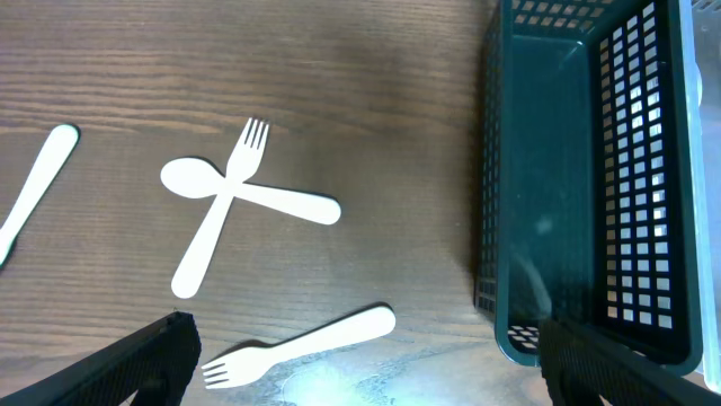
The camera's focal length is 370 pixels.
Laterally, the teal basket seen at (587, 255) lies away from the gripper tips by 19.5 centimeters right.
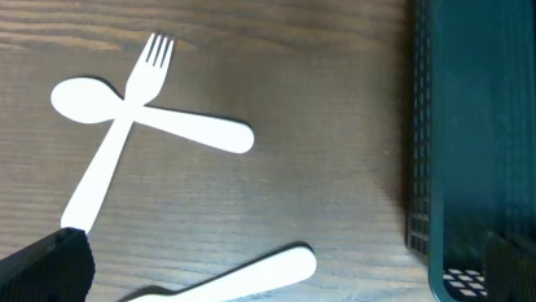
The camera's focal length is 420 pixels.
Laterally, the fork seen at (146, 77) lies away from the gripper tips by 10.6 centimeters left.
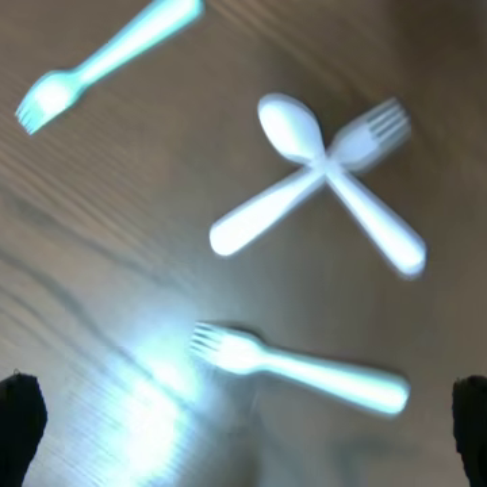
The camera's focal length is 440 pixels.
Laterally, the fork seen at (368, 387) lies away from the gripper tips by 9.2 centimeters right.
